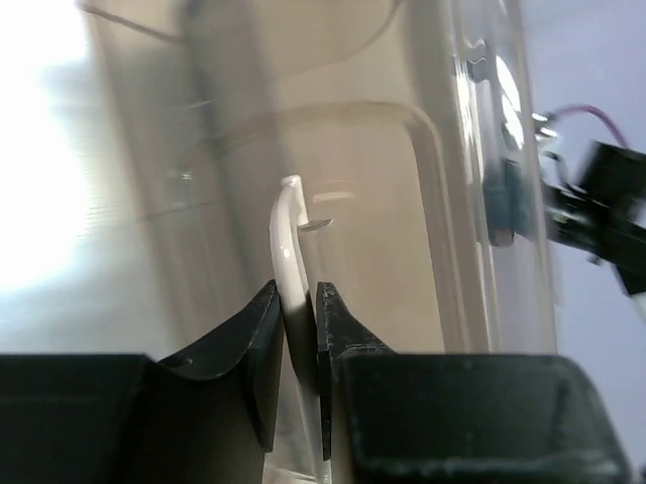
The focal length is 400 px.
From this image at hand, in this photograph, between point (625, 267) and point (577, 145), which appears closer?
point (625, 267)

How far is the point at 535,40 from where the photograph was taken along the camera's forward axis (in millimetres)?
689

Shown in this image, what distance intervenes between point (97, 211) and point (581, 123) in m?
0.728

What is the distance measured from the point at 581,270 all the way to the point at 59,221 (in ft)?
2.542

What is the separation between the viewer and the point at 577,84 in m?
0.650

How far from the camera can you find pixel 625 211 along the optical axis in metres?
0.399

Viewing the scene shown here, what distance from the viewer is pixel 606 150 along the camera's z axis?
410 mm

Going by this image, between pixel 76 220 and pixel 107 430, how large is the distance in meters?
0.365

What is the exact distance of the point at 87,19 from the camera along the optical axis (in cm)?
33.8

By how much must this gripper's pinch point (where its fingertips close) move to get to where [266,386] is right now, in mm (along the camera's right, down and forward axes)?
(-6, 17, -55)

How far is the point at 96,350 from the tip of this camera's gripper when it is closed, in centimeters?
28.8

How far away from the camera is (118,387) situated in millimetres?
33

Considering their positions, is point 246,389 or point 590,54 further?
point 590,54

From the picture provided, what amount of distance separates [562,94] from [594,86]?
0.150 ft

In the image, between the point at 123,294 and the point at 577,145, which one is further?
the point at 577,145

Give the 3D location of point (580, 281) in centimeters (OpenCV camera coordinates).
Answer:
(46.9, 6.4, 69.3)

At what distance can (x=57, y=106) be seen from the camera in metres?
0.330

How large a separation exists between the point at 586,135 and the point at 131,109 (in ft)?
2.256

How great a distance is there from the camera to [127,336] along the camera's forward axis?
1.204 ft

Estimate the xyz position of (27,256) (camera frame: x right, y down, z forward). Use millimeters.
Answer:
(-235, 9, 321)

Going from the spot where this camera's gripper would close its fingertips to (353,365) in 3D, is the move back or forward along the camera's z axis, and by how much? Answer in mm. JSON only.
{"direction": "back", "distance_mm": 111}

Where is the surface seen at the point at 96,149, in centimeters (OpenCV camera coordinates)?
(-19.4, -8.5, 34.8)

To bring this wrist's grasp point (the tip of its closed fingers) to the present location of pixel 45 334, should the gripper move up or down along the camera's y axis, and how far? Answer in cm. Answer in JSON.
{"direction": "down", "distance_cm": 5.8}

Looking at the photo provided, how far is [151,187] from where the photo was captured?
0.366m

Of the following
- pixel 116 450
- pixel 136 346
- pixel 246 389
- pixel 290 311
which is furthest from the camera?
pixel 136 346

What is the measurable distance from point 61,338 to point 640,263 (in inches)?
21.40

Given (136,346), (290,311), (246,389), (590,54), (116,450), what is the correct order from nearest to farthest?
(116,450)
(246,389)
(290,311)
(136,346)
(590,54)
